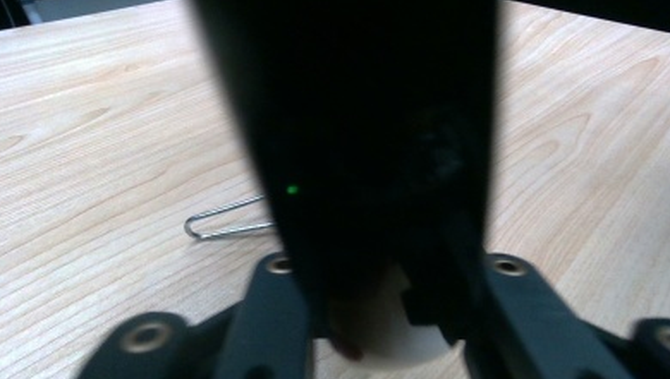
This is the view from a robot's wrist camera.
How far back is the point at 110,48 relative to the point at 176,138, as seen by the camera, in m? Digits only.
0.109
How far apart are the point at 42,338 and the point at 191,172 in real space, point to point, in m? Digits only.
0.097
Distance of the point at 191,172 from the lens, in m? Digits only.
0.200
In this picture, how far from the camera is the point at 605,210, in m? Digits only.
0.180
For this image, is the camera closer to the point at 42,338 or not, when compared with the point at 158,191?
Yes.
Depth estimate for the point at 76,201, please. Use m. Digits only.
0.182
